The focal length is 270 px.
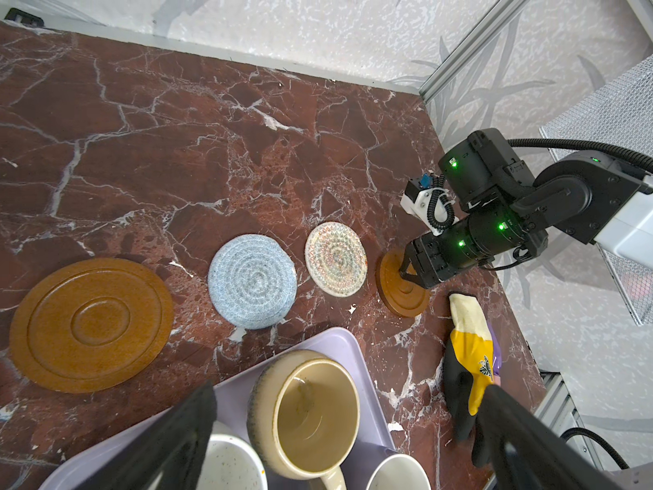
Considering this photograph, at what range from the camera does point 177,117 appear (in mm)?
367

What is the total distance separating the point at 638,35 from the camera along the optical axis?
413mm

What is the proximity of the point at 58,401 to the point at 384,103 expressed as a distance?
2.112ft

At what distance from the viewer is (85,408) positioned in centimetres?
25.0

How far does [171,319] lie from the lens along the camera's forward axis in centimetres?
28.6

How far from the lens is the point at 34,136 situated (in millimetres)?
294

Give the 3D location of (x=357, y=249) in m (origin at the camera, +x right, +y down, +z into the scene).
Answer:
(0.050, 0.007, 0.428)

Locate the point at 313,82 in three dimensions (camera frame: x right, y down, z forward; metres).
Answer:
(-0.022, -0.279, 0.507)

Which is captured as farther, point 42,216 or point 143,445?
point 42,216

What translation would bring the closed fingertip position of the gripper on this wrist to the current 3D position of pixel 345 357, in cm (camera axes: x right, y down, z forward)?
(2.1, 8.9, 27.2)

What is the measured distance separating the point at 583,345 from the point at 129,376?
0.787m

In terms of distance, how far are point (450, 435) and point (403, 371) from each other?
0.399 ft

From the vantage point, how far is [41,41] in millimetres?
323

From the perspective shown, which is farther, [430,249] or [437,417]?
[437,417]

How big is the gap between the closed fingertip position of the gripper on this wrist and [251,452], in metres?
0.158

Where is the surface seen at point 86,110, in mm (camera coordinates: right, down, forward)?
(-261, -137, 322)

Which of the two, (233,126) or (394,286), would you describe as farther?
(394,286)

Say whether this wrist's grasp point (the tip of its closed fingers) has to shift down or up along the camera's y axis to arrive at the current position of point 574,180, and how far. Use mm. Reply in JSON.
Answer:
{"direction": "up", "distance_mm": 101}

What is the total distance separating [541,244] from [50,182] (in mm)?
498

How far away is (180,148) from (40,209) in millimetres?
142

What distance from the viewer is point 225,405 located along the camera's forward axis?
29.0 cm

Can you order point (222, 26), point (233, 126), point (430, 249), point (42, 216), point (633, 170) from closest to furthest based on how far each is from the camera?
1. point (633, 170)
2. point (42, 216)
3. point (430, 249)
4. point (233, 126)
5. point (222, 26)

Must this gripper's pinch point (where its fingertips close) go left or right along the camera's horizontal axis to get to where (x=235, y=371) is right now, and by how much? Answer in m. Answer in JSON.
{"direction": "left", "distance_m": 0.104}

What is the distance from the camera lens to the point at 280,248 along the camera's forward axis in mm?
369

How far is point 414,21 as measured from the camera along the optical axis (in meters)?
0.532

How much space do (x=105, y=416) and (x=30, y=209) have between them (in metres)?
0.188

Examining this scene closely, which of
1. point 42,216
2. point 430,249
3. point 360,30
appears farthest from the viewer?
point 360,30
